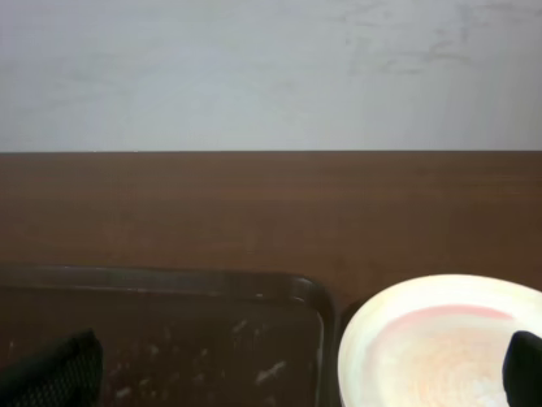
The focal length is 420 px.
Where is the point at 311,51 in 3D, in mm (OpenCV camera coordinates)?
(55, -204, 560)

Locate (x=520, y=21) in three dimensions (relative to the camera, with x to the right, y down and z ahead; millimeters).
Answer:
(312, -228, 498)

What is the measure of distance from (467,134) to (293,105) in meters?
0.25

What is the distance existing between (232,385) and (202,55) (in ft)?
1.47

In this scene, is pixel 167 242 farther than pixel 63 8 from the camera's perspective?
No

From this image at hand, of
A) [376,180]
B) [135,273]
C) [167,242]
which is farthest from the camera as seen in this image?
[376,180]

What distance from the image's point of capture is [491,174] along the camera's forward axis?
1.714 feet

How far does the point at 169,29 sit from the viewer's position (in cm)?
57.5

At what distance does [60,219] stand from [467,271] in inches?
17.59

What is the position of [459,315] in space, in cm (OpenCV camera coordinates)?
(14.2, 8.4, 30.9)

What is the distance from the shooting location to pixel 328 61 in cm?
56.3

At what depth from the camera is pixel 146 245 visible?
1.469 feet

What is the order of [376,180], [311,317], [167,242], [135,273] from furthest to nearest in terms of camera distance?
[376,180]
[167,242]
[135,273]
[311,317]

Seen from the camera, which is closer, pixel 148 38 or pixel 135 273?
pixel 135 273

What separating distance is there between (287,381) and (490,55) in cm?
48.0

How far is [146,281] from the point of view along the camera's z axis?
385mm

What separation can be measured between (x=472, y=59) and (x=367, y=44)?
139mm

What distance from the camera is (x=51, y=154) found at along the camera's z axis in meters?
0.69

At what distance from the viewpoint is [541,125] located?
55.6 centimetres

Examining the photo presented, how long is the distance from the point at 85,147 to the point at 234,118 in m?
0.25

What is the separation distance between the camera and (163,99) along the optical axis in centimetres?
62.7

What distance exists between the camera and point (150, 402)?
280 millimetres

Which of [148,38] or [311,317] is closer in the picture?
[311,317]
